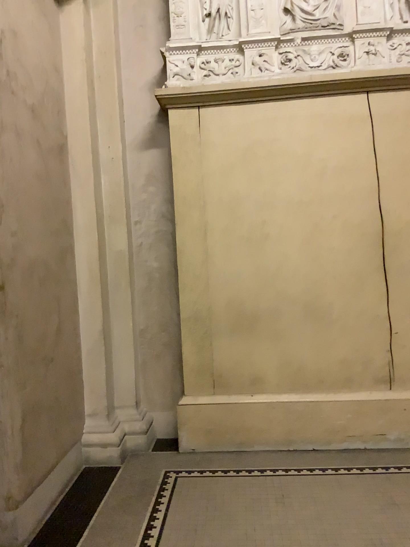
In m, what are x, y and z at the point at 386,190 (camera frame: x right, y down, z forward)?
(1.30, -0.55, 3.24)

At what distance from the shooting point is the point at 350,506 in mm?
2523

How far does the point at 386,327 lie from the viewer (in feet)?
10.8

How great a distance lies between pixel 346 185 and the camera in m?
3.27

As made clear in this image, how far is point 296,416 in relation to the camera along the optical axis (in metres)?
3.30

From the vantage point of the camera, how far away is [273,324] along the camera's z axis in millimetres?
3350

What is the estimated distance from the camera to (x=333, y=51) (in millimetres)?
3283

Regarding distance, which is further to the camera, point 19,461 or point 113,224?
point 113,224

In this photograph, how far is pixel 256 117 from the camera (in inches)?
130

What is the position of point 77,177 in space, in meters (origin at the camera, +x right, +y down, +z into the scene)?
(-0.91, -0.64, 3.24)

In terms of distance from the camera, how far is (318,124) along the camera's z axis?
328cm

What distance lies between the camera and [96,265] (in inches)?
133

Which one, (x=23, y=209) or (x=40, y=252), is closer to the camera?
(x=23, y=209)

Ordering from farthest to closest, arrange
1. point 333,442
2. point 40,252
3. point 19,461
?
point 333,442 > point 40,252 > point 19,461

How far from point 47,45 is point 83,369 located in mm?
2211

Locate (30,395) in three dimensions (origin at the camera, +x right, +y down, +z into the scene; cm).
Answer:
(-95, 70, 248)

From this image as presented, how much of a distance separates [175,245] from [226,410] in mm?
1267

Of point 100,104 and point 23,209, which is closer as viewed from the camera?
point 23,209

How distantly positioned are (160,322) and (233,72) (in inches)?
77.9

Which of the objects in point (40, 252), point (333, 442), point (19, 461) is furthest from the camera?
point (333, 442)

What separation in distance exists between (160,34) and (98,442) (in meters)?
3.17

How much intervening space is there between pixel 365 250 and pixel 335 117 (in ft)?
3.20

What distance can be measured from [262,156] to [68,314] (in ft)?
5.81
